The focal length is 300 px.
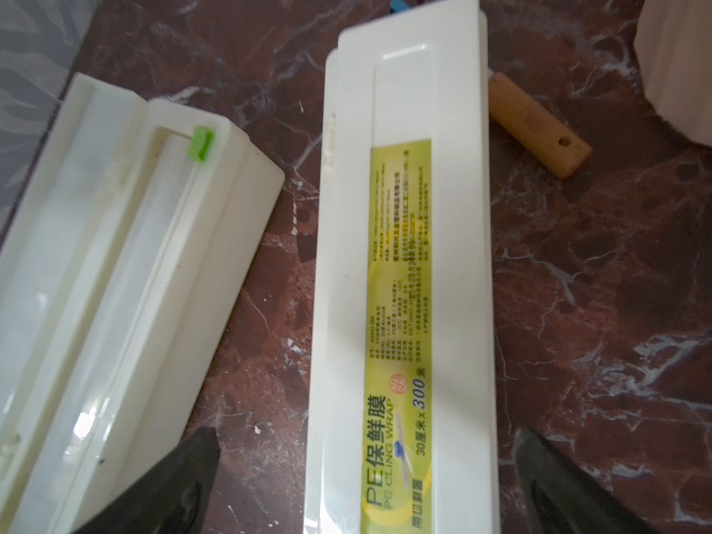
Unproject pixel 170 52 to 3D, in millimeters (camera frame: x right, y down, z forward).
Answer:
(-220, -238, 362)

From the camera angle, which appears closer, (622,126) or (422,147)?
(422,147)

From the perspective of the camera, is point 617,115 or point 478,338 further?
point 617,115

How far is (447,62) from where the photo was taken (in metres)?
0.144

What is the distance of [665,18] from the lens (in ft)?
0.495

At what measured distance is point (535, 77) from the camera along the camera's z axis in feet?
0.707

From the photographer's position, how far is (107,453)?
0.206 metres

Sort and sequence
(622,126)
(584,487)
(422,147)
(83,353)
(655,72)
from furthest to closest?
(83,353)
(622,126)
(655,72)
(422,147)
(584,487)

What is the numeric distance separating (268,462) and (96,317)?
16.9 cm

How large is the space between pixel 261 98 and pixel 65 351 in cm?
26.0

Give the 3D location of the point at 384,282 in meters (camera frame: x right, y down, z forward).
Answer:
(0.013, 0.007, 0.140)

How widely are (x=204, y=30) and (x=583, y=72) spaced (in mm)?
382

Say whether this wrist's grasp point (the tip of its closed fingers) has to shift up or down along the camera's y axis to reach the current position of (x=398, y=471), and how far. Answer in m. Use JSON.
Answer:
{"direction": "down", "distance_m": 0.030}

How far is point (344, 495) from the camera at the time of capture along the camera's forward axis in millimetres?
132

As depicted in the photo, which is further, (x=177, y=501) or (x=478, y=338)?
(x=478, y=338)

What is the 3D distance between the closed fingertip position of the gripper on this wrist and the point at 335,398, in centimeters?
4.7

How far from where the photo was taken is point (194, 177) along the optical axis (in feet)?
0.679

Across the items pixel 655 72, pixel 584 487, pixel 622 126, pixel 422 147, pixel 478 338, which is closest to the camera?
pixel 584 487

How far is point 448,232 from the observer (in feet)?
0.435

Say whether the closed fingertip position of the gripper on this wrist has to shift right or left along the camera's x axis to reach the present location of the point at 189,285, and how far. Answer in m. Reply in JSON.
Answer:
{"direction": "left", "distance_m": 0.121}

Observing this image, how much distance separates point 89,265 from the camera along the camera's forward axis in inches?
9.19

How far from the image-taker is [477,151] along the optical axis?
5.22 inches

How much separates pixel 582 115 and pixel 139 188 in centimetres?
32.3

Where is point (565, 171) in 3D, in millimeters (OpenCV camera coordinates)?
(132, -56, 185)

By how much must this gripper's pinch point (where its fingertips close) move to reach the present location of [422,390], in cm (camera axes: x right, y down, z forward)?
(2.6, -0.2, 3.2)

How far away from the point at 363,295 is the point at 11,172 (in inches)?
24.88

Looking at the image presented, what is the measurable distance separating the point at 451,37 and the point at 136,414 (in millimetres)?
294
